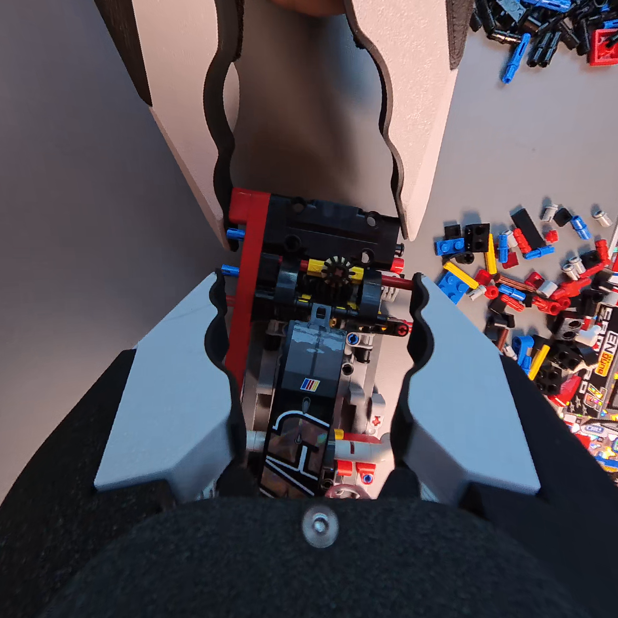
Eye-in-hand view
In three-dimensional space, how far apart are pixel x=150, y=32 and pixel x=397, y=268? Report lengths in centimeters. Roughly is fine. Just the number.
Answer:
12
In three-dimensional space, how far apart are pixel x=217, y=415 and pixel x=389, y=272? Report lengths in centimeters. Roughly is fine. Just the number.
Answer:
10
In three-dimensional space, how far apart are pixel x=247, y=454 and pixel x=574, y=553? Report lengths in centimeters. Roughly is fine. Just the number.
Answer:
10
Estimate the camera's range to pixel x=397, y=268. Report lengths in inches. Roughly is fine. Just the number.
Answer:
6
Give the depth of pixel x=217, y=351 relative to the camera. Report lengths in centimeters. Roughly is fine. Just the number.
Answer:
10
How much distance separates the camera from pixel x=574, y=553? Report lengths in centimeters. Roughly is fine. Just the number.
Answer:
5
